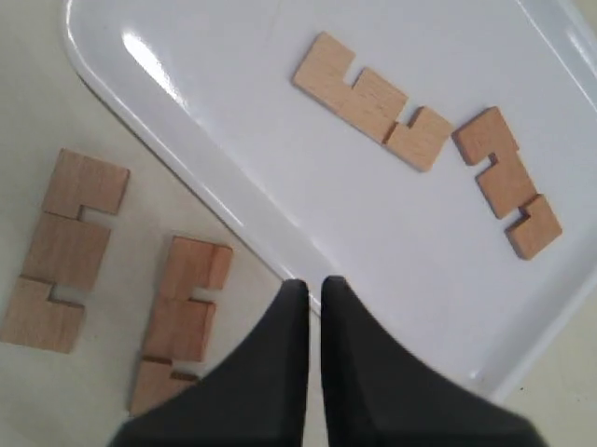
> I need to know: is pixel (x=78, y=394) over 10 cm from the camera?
yes
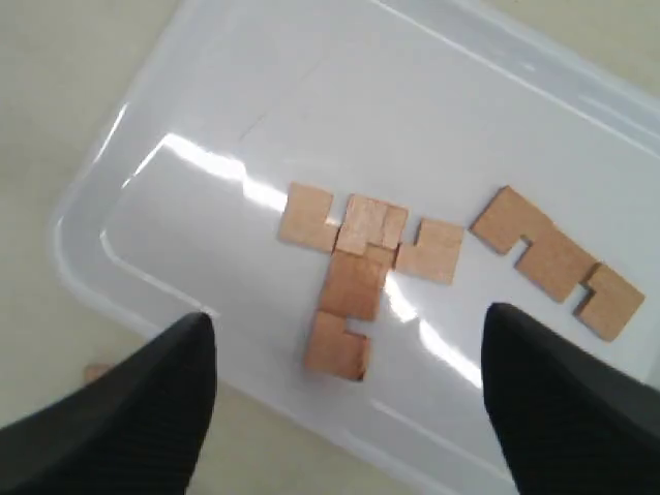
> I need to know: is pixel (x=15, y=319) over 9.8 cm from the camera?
yes
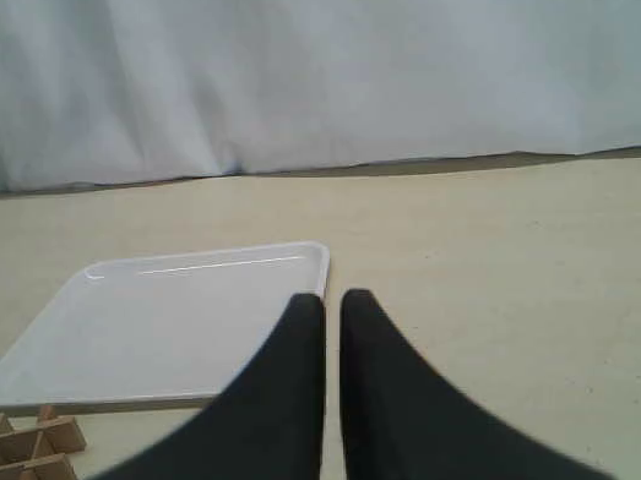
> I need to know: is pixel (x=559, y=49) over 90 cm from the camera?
no
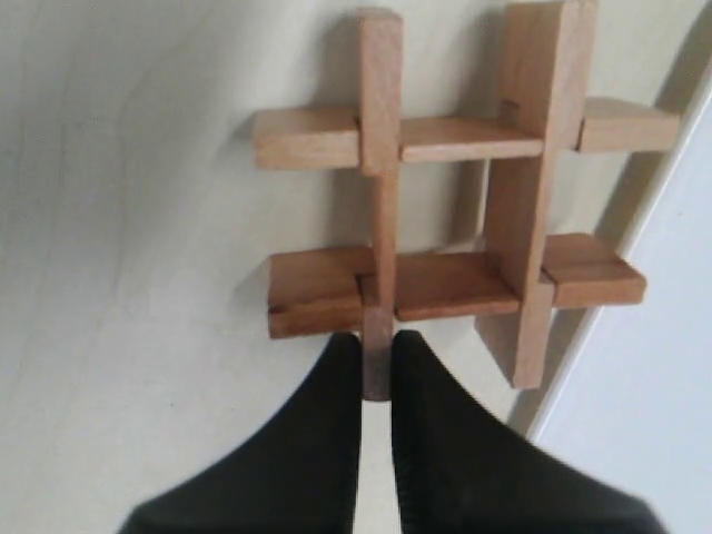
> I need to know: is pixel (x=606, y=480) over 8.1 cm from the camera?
yes
